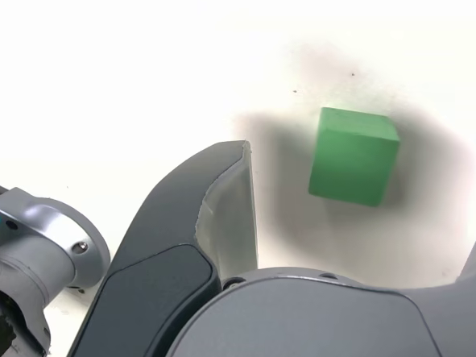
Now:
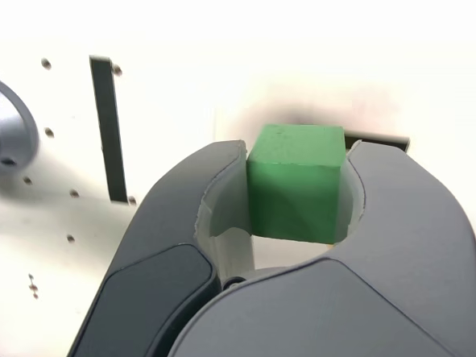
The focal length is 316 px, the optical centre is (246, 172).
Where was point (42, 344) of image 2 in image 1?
out of view
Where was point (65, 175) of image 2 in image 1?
hidden
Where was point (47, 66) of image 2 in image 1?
hidden
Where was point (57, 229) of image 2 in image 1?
hidden
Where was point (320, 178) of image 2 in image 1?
moved
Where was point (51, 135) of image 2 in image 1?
hidden
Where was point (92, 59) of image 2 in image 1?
hidden
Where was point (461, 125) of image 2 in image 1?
out of view
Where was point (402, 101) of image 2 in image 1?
out of view
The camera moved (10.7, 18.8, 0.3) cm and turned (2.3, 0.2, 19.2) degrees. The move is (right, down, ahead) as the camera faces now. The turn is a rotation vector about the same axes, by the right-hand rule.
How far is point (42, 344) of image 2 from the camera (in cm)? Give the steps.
In image 1: out of view, so can't triangulate
Depth: about 47.8 cm
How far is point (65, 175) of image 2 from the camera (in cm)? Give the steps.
In image 1: hidden, so can't triangulate
Depth: about 32.8 cm
